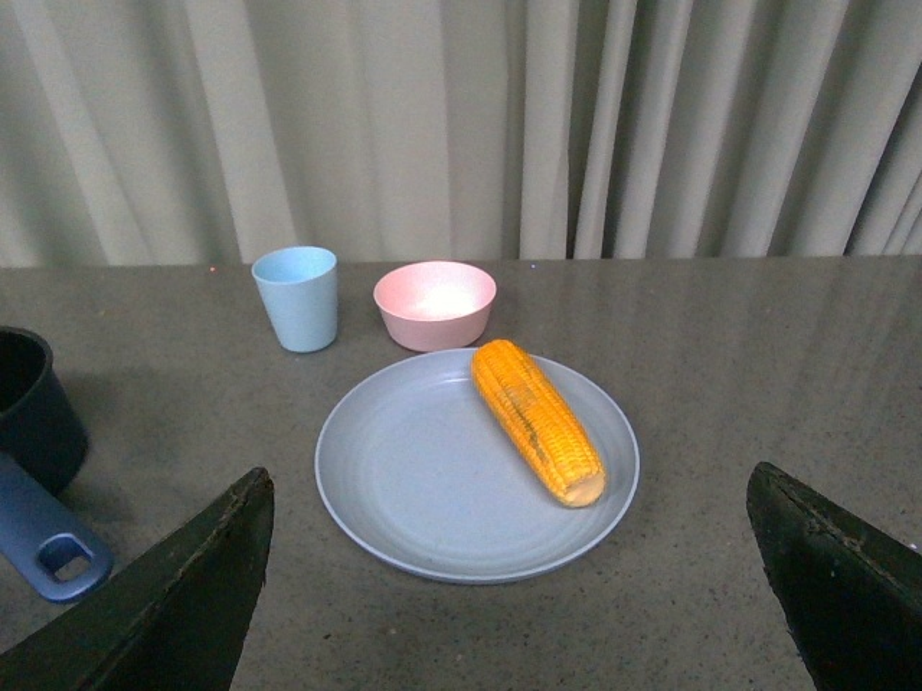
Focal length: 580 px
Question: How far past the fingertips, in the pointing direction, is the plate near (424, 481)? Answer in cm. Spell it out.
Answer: twenty-three centimetres

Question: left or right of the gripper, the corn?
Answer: right

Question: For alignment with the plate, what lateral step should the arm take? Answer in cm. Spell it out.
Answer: left by four centimetres

